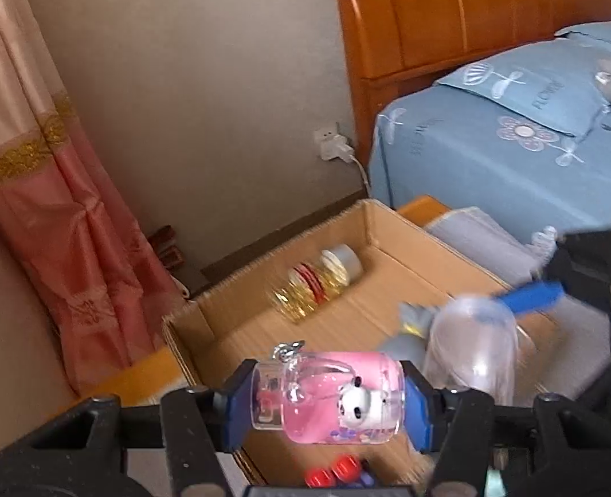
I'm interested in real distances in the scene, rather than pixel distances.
I'm wondering how far pixel [44, 394] is from pixel [143, 395]. Approximately 0.301 m.
Relative to the camera, is pixel [544, 288] farther off than pixel [400, 144]? Reply YES or NO. NO.
How much more remote from the camera is pixel [316, 84] than pixel [369, 309]? Approximately 0.741 m.
From the camera's point of view, is pixel [143, 395] more than 0.88 m away? Reply YES or NO. NO.
Is pixel [44, 394] more in the foreground than pixel [406, 231]? Reply YES or NO. NO.
How far is pixel [316, 84] to pixel [369, 309]? Approximately 0.911 m.
How far is pixel [544, 288] located from pixel [400, 144]? Approximately 0.878 m.
